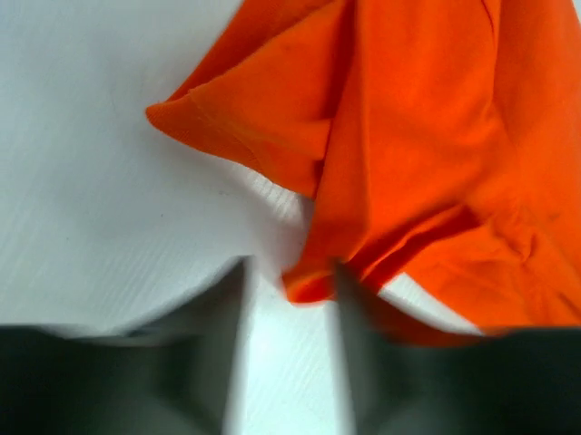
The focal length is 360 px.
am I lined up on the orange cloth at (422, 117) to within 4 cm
No.

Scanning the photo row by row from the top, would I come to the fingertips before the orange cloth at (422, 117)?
No.

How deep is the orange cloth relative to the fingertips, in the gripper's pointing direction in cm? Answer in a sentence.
The approach depth from the fingertips to the orange cloth is about 7.5 cm.

